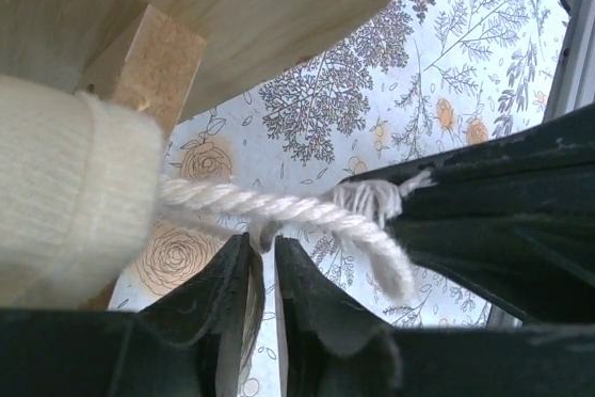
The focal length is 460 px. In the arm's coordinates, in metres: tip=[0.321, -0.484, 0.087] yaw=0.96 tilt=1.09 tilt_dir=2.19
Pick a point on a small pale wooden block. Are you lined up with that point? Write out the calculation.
Small pale wooden block: pixel (139, 76)
Going straight down, the gripper lands at: (262, 248)
Offset right in the image ≈ -0.053 m
Offset up in the image ≈ 0.035 m
Image right, in the arm's axes = (cos(yaw), sin(yaw)) = (cos(0.96), sin(0.96)) = (0.574, 0.819)
Image up, in the arm's axes = (-sin(yaw), cos(yaw)) = (-0.819, 0.574)
Move = offset right × image right + offset up × image up = -0.053 × (0.574, 0.819) + 0.035 × (-0.819, 0.574) = (-0.059, -0.023) m
New position = tip + move = (0.321, -0.484) + (-0.059, -0.023) = (0.262, -0.507) m
Length of the move = √((-0.059)² + (-0.023)²) = 0.063 m
Lined up (within 0.02 m)? 0.063 ≥ 0.02, so no
